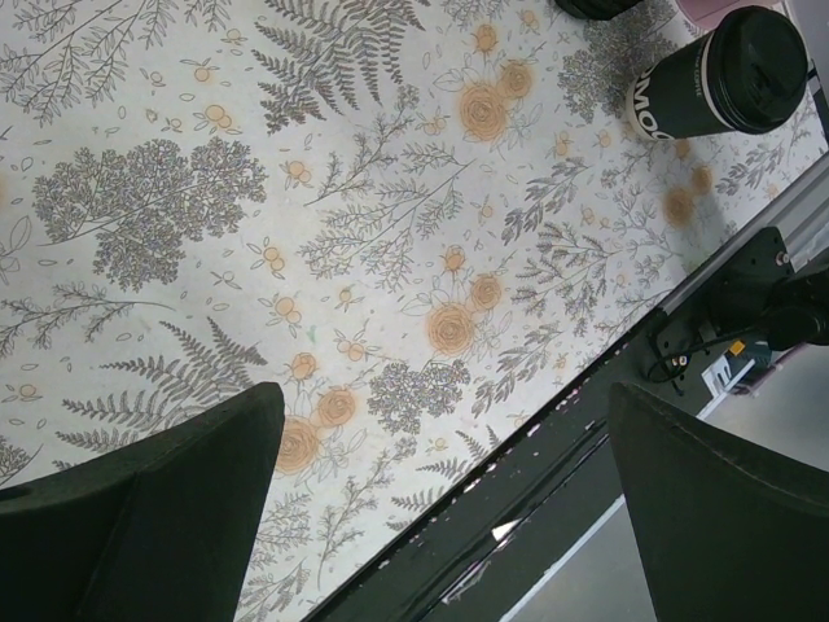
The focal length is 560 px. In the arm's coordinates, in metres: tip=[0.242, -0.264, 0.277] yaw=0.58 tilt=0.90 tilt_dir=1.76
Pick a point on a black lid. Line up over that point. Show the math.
Black lid: pixel (760, 46)
Going straight down, the gripper lands at: (287, 322)
Error right in the picture: about 0.308 m
Error up in the picture: about 0.198 m
Picture right, in the arm's axes = (cos(yaw), sin(yaw)) = (cos(0.58), sin(0.58)) = (0.836, 0.548)
Picture up, in the arm's axes = (-sin(yaw), cos(yaw)) = (-0.548, 0.836)
Move = error right * picture right + error up * picture up = 0.308 * (0.836, 0.548) + 0.198 * (-0.548, 0.836) = (0.149, 0.334) m
New position = tip + move = (0.242, -0.264) + (0.149, 0.334) = (0.391, 0.070) m
Length of the move = sqrt(0.149^2 + 0.334^2) = 0.366 m
Lined up already (within 0.02 m)? 0.366 >= 0.02, so no
